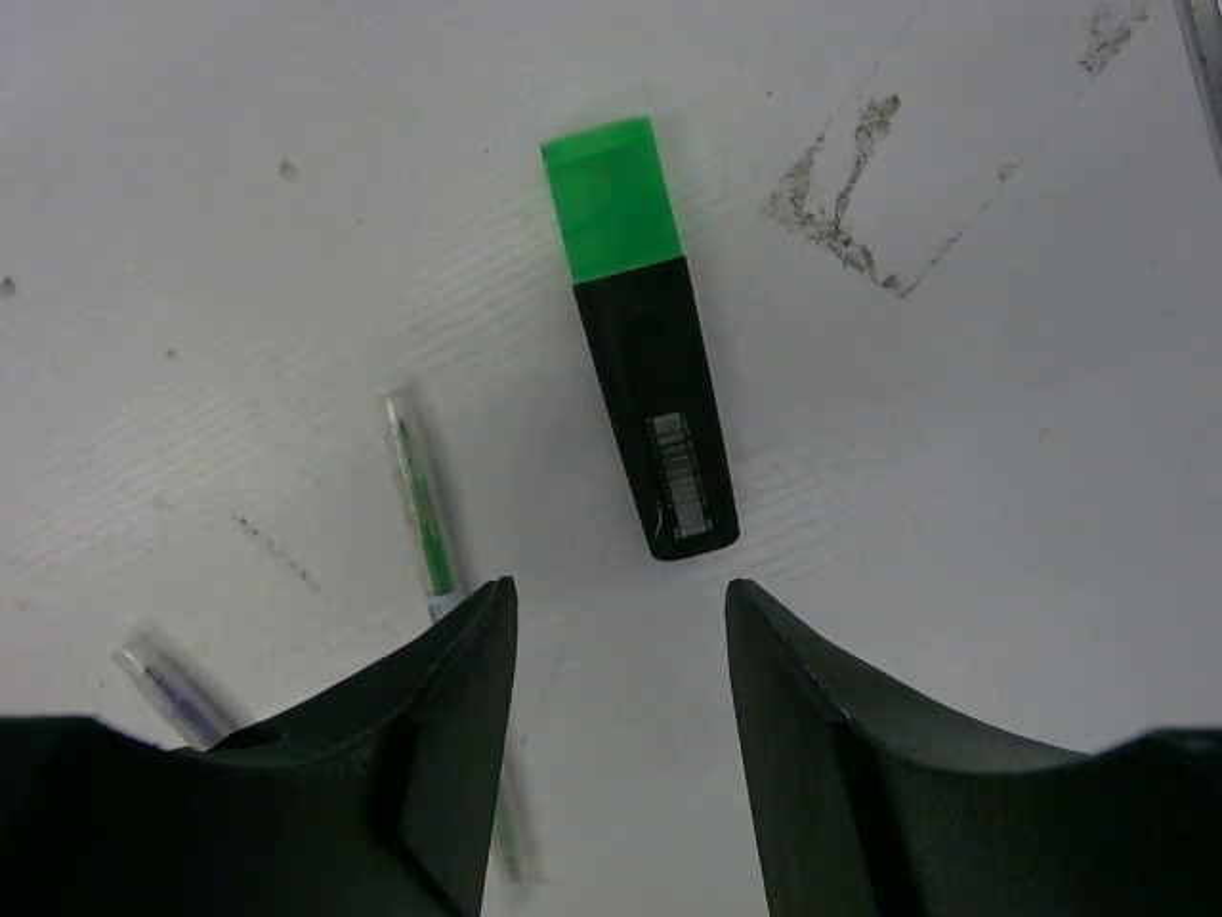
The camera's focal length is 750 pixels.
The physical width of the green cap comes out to 1 inch.
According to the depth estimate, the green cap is 7 inches from the camera.
